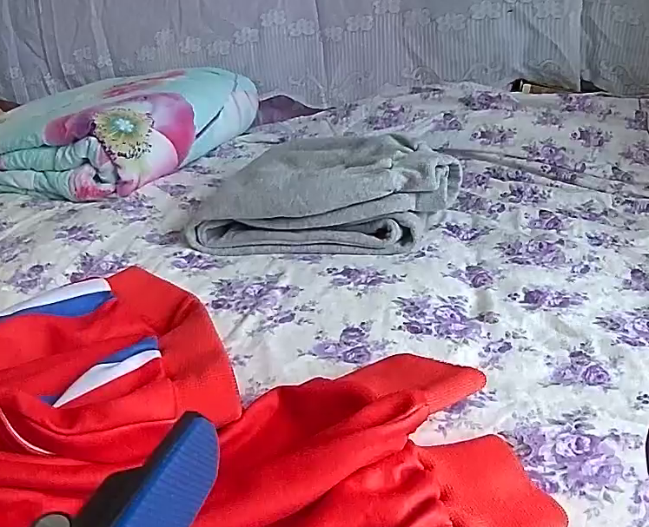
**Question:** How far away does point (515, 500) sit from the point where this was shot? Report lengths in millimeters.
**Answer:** 212 millimeters.

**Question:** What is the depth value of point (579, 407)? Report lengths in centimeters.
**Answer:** 28.6 centimeters.

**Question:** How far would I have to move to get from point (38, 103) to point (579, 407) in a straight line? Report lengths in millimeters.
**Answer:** 968 millimeters.

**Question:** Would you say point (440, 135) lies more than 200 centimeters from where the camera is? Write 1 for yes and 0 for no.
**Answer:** 0

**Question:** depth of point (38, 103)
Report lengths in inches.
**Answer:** 33.7 inches.

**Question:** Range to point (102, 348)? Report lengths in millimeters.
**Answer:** 305 millimeters.

